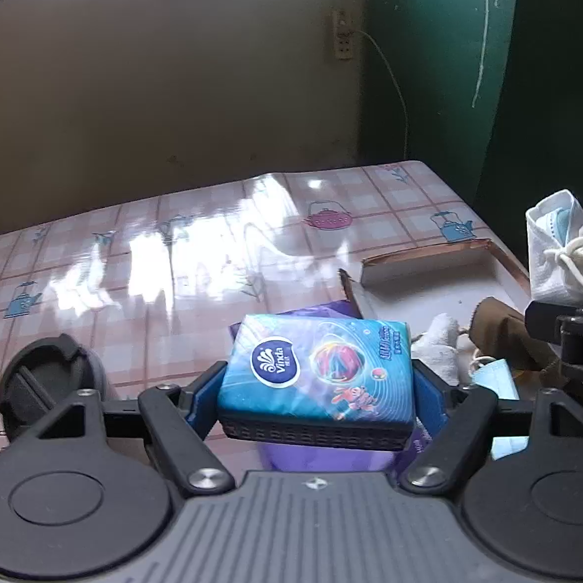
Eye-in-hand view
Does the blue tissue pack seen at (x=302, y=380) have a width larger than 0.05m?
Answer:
Yes
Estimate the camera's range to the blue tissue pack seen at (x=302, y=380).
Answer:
0.124m
